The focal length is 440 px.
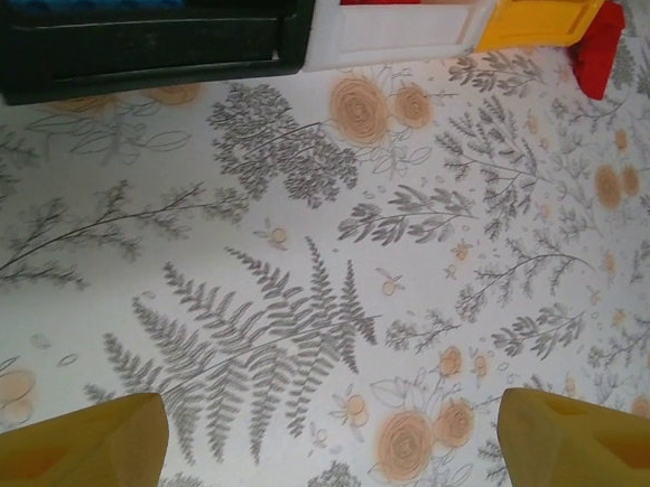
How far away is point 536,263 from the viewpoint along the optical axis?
0.321m

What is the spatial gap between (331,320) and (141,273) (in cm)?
9.8

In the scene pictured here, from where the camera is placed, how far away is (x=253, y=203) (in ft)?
0.713

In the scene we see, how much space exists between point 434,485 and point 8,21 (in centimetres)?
29.1

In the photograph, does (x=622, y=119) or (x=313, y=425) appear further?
(x=622, y=119)

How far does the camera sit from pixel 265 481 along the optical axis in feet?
0.673

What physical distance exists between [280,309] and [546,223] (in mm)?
227

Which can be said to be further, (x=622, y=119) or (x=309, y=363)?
(x=622, y=119)

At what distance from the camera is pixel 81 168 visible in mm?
181

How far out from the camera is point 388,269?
253mm

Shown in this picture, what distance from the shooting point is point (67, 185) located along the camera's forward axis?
0.178 meters

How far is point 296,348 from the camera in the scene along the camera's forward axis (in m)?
0.220

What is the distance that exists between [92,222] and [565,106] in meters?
0.361

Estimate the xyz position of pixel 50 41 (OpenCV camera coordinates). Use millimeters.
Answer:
(-89, -66, 142)

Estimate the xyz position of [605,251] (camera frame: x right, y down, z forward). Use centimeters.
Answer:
(23.9, 0.7, 36.9)

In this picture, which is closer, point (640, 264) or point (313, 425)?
point (313, 425)

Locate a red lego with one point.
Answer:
(599,48)

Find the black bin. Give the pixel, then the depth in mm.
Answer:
[141, 48], 160 mm

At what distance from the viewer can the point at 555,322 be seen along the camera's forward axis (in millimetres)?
325
